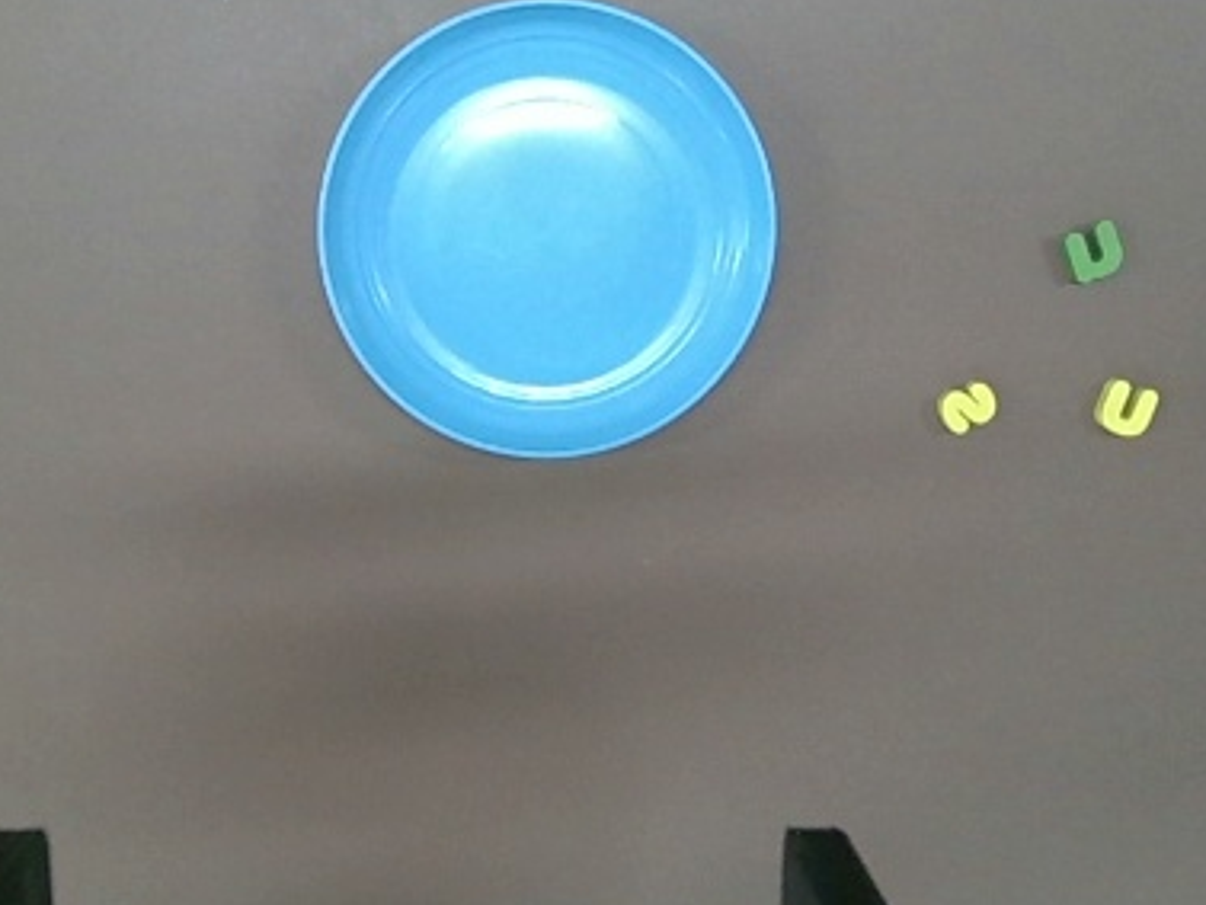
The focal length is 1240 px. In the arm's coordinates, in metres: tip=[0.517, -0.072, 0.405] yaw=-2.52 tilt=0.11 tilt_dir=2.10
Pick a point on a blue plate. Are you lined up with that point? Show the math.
Blue plate: at (548, 183)
Where the gripper would land: (485, 350)
Offset right in the image ≈ 0.029 m
Offset up in the image ≈ 0.074 m
Image right, in the arm's axes = (cos(yaw), sin(yaw)) = (cos(-2.52), sin(-2.52)) = (-0.813, -0.582)
Image up, in the arm's axes = (-sin(yaw), cos(yaw)) = (0.582, -0.813)
Move = offset right · image right + offset up · image up = 0.029 · (-0.813, -0.582) + 0.074 · (0.582, -0.813) = (0.019, -0.077) m
Target = tip + move = (0.517, -0.072) + (0.019, -0.077) = (0.536, -0.149) m
Distance to move = √(0.019² + (-0.077)²) = 0.079 m
Lined up (within 0.02 m)? 0.079 ≥ 0.02, so no
